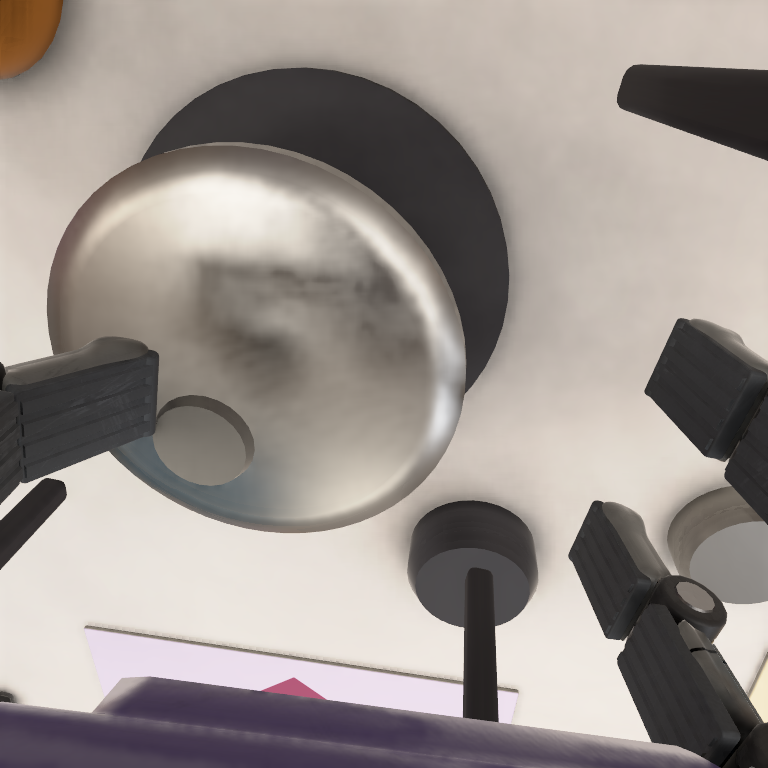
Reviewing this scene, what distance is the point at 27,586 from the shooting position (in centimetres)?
34.9

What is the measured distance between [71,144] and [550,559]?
270 millimetres

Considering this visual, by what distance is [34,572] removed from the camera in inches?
13.46

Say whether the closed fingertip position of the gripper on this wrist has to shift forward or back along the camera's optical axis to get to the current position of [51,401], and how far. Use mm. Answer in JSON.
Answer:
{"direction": "back", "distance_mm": 40}

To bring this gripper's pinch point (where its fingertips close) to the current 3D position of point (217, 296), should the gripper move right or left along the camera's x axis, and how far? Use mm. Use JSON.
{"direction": "left", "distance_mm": 42}

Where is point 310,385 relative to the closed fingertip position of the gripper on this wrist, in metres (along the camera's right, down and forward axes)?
(-0.019, -0.005, 0.015)

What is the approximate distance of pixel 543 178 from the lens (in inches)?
8.02

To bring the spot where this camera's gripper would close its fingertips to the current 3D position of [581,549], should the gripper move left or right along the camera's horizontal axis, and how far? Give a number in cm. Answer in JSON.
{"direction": "right", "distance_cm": 5.5}

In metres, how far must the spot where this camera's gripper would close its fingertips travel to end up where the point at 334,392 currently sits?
0.020

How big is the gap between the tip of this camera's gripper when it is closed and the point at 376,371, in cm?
1.4

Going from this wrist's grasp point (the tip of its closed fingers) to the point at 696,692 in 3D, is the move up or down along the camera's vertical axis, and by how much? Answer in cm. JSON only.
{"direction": "down", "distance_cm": 5.3}

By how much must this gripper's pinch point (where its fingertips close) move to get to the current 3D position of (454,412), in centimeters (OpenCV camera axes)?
(2.0, 0.2, 1.7)

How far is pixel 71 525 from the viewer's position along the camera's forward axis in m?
0.319

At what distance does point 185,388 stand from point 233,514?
0.153ft

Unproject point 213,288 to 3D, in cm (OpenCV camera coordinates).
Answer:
(-4.4, -2.5, 15.2)

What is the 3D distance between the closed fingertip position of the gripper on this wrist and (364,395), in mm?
15

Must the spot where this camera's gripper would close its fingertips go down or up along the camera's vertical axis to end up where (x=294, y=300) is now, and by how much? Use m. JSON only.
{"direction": "up", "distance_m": 0.027}

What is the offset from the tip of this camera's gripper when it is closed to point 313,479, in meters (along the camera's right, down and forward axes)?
(-0.020, 0.023, 0.031)

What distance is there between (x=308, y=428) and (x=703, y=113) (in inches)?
4.68

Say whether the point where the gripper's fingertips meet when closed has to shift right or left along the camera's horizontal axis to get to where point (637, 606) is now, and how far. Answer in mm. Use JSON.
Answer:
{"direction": "right", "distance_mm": 61}
